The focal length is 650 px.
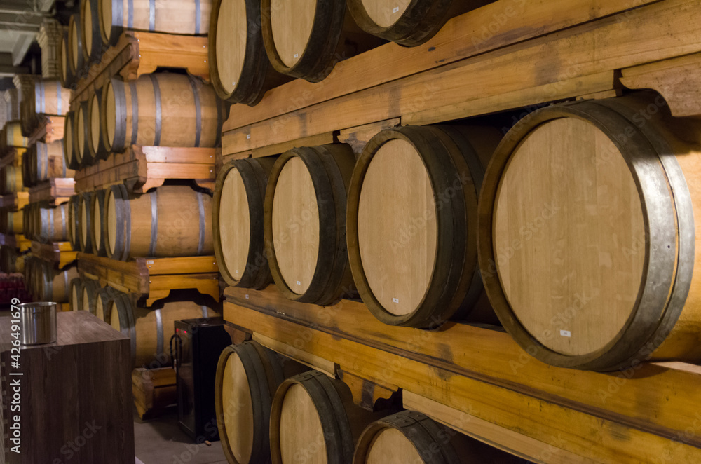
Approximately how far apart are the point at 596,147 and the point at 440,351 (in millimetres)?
987

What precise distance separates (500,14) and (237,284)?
7.41 ft

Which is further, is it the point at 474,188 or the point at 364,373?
the point at 364,373

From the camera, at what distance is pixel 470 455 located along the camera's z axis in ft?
7.63

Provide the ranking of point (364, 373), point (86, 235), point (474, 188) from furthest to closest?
point (86, 235) → point (364, 373) → point (474, 188)

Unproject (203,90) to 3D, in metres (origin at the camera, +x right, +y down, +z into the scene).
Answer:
(-1.31, -1.26, 5.83)

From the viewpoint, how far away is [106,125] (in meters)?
6.12

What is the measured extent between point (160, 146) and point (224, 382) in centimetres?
253

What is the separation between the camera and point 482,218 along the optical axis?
1.98 meters

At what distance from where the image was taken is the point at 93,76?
696 centimetres

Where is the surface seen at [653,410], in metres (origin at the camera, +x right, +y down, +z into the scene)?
(0.74, 0.43, 1.59)

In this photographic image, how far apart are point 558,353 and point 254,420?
2.31 metres

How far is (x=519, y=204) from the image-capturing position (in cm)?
187

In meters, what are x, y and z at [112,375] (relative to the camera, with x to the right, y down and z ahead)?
(-1.17, 0.70, 3.20)

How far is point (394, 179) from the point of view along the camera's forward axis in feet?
7.80

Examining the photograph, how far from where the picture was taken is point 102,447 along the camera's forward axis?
3.14 metres

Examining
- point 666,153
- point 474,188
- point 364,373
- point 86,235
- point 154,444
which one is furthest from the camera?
point 86,235

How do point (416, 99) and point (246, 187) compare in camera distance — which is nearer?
point (416, 99)

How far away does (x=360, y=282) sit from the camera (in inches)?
102

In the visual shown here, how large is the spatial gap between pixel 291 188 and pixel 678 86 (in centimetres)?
193

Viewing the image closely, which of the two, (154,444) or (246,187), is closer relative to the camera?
(246,187)

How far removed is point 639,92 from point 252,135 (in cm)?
256

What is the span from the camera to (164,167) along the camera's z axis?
5.74 meters
